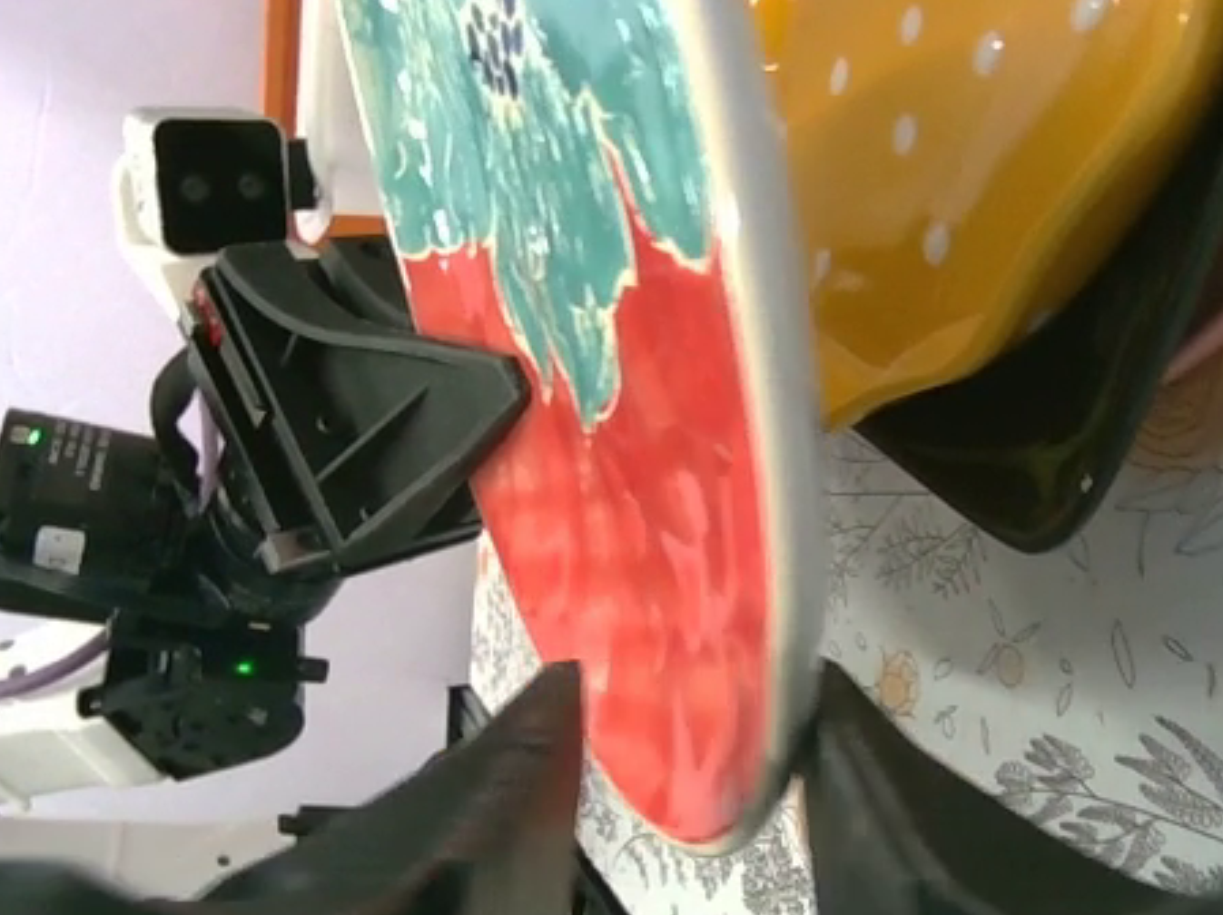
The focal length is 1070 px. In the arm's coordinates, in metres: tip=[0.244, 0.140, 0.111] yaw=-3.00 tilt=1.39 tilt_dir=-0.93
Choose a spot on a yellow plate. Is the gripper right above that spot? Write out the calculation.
Yellow plate: pixel (1001, 53)
Spot straight below the gripper: (1218, 690)
Gap right in the image: about 0.002 m
Gap up in the image: about 0.110 m
Image right, in the arm's axes = (cos(yaw), sin(yaw)) = (cos(-3.00), sin(-3.00)) = (-0.990, -0.141)
Image up, in the arm's axes = (-sin(yaw), cos(yaw)) = (0.141, -0.990)
Move = gap right * image right + gap up * image up = 0.002 * (-0.990, -0.141) + 0.110 * (0.141, -0.990) = (0.014, -0.109) m
Goal = tip + move = (0.244, 0.140) + (0.014, -0.109) = (0.258, 0.031) m
Distance to move = sqrt(0.014^2 + (-0.109)^2) = 0.110 m
Lined up (within 0.02 m)? 0.110 >= 0.02, so no
